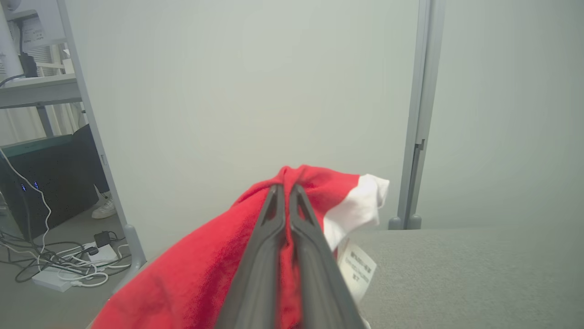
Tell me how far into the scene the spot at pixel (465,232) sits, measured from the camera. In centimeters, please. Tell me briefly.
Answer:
It's roughly 46cm from the lens.
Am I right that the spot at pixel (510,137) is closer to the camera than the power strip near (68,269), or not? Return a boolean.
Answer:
True
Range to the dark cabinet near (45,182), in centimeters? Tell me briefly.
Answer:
Looks like 112cm.
